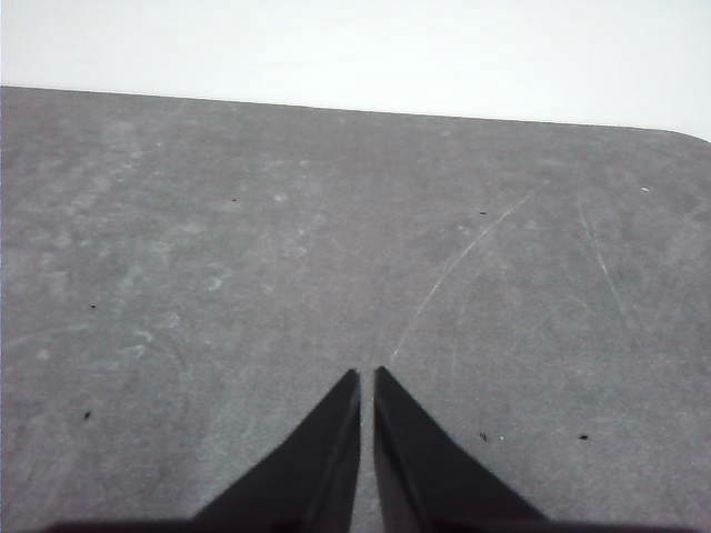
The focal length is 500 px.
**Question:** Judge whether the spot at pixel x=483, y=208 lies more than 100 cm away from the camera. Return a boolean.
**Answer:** False

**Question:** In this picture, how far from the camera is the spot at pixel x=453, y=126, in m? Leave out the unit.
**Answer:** 0.675

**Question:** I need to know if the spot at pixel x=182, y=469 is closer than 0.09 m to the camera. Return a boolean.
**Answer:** False

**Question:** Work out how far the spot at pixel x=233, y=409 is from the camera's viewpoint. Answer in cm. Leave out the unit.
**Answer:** 25.6

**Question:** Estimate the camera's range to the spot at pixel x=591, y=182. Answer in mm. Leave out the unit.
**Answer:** 549

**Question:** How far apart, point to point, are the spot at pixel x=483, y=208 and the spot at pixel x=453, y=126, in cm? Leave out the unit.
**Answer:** 24.1

